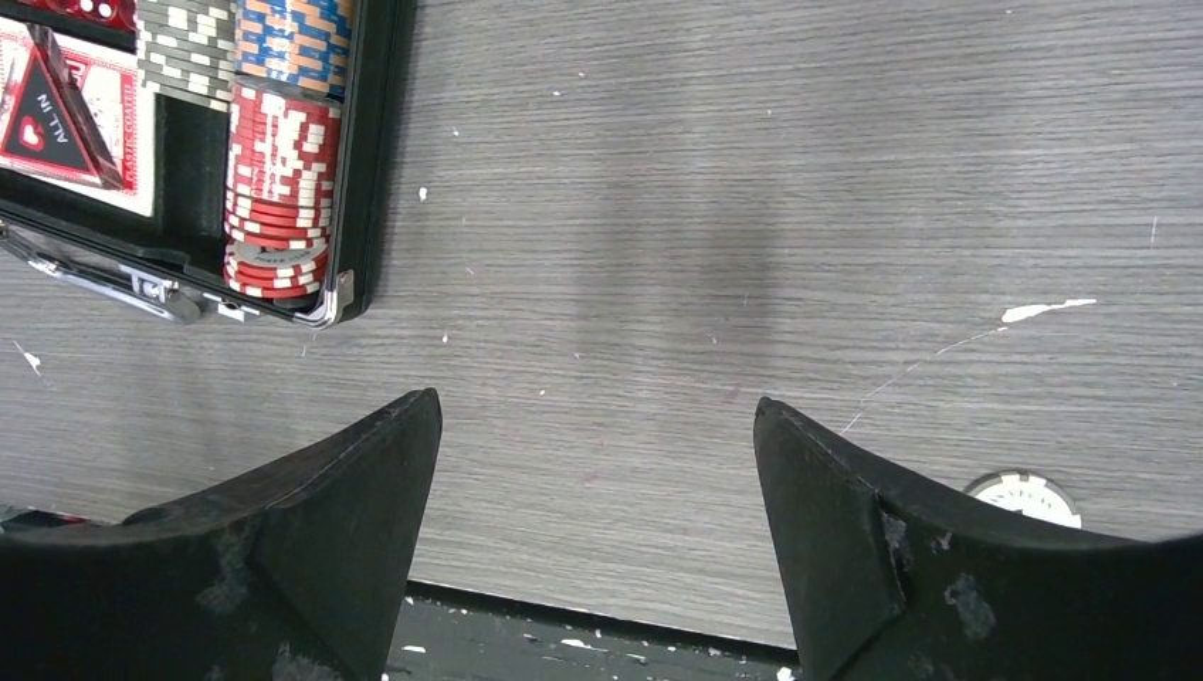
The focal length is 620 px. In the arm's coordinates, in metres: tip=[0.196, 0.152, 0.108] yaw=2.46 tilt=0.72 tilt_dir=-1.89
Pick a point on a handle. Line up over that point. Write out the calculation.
Handle: at (139, 290)
Where the gripper would land: (672, 334)
Offset right in the picture ≈ -0.232 m
Offset up in the picture ≈ 0.014 m
Picture right, in the arm's axes = (cos(yaw), sin(yaw)) = (cos(2.46), sin(2.46)) = (-0.777, 0.630)
Picture up, in the arm's axes = (-sin(yaw), cos(yaw)) = (-0.630, -0.777)
Move = offset right × picture right + offset up × picture up = -0.232 × (-0.777, 0.630) + 0.014 × (-0.630, -0.777) = (0.171, -0.157) m
Target = tip + move = (0.196, 0.152) + (0.171, -0.157) = (0.367, -0.005) m
Length of the move = √(0.171² + (-0.157)²) = 0.232 m
Lined up before the move (within 0.02 m)? 0.232 ≥ 0.02, so no
